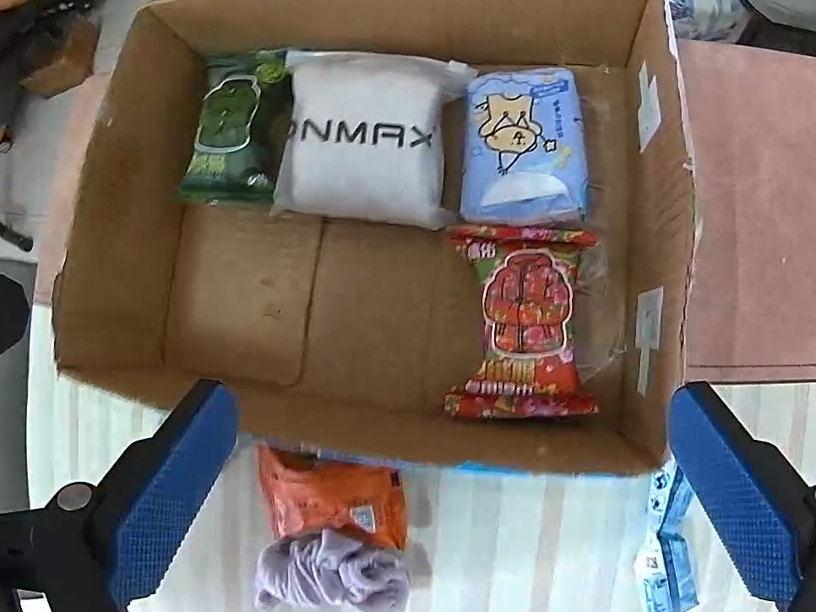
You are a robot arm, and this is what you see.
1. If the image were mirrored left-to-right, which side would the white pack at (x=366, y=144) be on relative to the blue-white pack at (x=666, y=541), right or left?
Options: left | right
right
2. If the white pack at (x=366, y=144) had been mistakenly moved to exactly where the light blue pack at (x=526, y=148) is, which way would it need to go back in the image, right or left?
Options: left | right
left
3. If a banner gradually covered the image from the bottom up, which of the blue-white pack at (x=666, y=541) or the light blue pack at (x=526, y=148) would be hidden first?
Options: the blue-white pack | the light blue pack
the blue-white pack
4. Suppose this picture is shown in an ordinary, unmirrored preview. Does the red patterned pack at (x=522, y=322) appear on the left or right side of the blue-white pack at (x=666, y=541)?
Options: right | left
left
